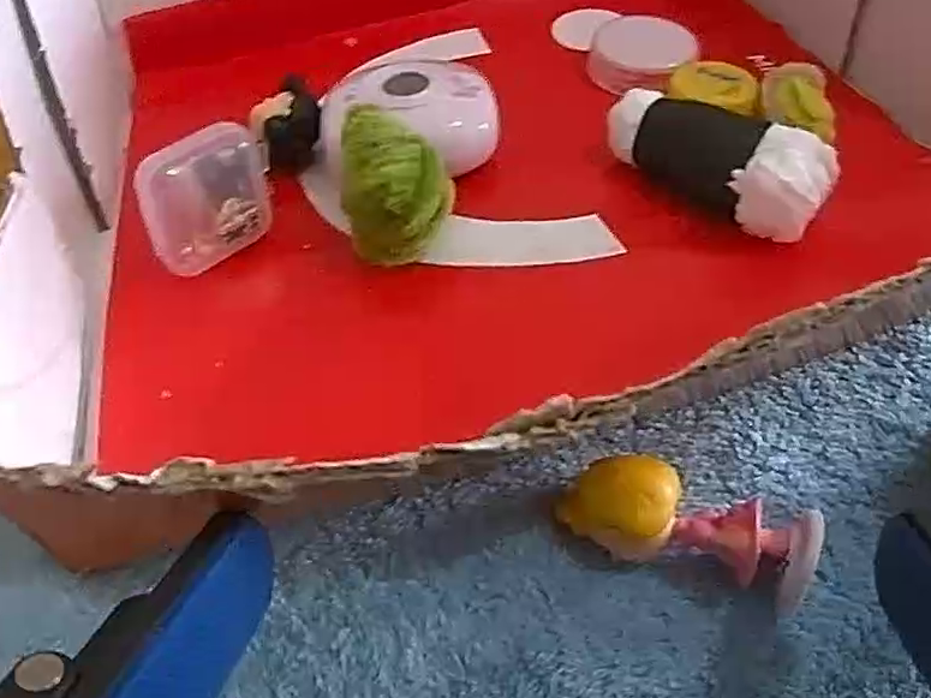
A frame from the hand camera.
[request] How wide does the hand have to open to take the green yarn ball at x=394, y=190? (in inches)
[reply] 1.0 inches
